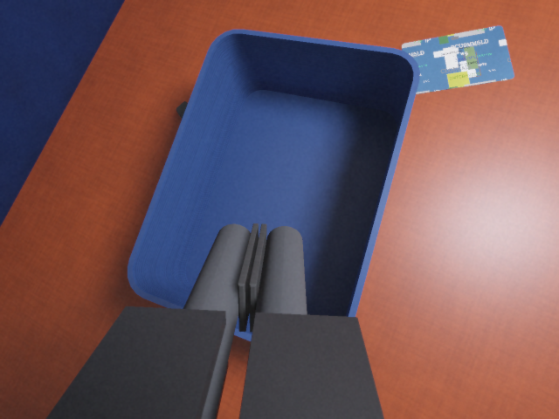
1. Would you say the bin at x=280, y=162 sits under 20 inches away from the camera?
Yes
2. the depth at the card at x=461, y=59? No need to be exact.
11 inches
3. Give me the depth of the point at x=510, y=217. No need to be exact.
10 inches
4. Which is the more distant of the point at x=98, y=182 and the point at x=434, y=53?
The point at x=98, y=182
